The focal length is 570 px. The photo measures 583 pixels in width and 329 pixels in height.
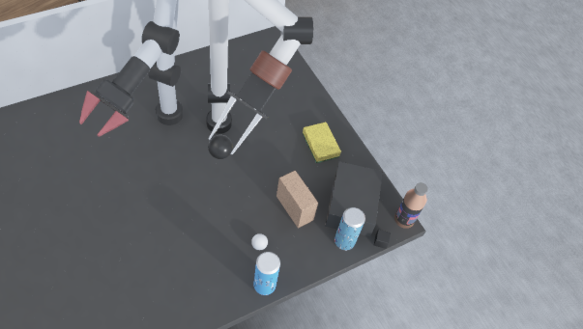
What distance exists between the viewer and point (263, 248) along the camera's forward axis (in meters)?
1.414

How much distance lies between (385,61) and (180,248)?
63.45 inches

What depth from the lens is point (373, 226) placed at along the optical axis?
4.712 feet

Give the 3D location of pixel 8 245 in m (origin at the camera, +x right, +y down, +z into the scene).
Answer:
(-0.681, 0.195, 1.373)

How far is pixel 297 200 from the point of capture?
4.640 ft

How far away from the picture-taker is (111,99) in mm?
1199

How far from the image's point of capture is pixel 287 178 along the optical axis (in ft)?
4.742

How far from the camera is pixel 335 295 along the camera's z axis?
2026mm

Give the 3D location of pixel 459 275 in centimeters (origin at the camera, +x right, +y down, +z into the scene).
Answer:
(61.2, 40.4, 211.7)

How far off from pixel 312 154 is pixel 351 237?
30.5 cm

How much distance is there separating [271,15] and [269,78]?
0.398 ft

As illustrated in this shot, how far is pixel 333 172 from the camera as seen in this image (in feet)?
5.193

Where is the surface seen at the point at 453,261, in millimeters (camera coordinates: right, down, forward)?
(599, 360, 2144)

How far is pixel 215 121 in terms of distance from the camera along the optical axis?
62.63 inches

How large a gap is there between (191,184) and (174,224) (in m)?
0.123

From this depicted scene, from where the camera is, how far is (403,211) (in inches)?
57.36

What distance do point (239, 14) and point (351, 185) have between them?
2.184 feet

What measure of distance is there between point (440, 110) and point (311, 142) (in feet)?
3.740
